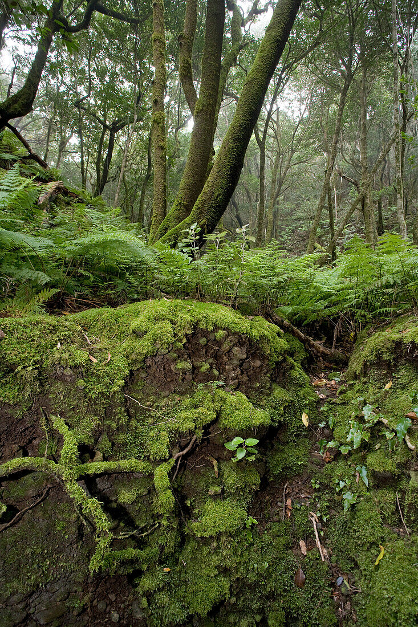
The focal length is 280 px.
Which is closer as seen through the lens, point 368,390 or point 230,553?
point 230,553

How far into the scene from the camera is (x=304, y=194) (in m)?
30.5

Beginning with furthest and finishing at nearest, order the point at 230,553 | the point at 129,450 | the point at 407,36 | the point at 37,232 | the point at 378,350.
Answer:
1. the point at 407,36
2. the point at 37,232
3. the point at 378,350
4. the point at 129,450
5. the point at 230,553

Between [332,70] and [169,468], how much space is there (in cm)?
1818

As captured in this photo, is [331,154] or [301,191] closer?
[331,154]

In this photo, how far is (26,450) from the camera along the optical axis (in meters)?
1.91

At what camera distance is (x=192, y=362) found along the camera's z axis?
255 centimetres

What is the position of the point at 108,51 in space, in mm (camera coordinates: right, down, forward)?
(-4993, -13036, 13953)

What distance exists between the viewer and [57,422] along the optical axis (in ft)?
6.65

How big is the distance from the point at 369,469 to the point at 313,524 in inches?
20.7

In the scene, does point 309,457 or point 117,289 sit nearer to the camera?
point 309,457

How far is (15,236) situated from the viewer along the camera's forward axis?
2.50m

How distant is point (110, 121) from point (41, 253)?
18122 mm

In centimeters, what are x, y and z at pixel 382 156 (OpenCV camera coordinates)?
(603, -545, 973)

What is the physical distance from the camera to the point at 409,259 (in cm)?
279

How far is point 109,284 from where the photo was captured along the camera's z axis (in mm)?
3564

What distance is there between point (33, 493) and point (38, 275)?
1.75 metres

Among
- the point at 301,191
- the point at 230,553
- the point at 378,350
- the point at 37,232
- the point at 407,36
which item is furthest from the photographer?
the point at 301,191

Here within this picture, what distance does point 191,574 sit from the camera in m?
1.69

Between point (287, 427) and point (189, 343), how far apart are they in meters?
1.13

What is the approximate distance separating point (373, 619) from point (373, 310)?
2660mm

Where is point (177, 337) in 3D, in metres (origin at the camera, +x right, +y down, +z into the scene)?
(-0.30, 0.22, 2.59)

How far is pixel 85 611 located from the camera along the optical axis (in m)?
1.48
